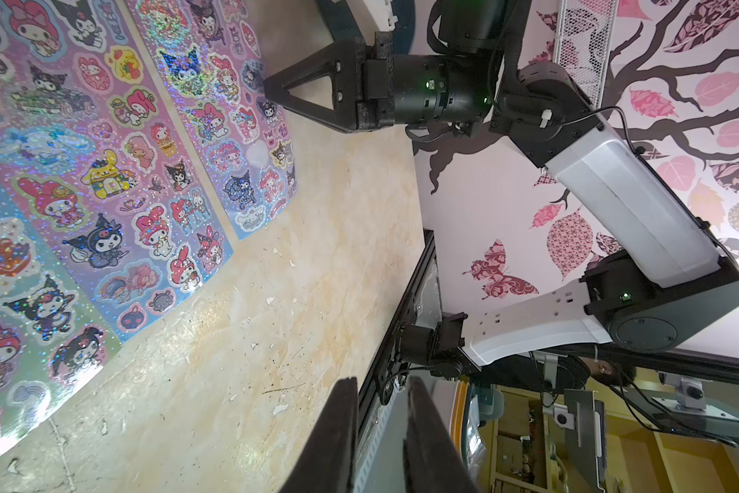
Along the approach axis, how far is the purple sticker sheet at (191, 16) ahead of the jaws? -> 18.3 centimetres.
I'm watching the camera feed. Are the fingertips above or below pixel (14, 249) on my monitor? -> Below.
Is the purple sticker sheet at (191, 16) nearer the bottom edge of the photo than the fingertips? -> No.
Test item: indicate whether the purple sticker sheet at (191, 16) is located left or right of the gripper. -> Left.
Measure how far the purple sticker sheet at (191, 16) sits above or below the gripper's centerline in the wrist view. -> Up: 11.4 centimetres.
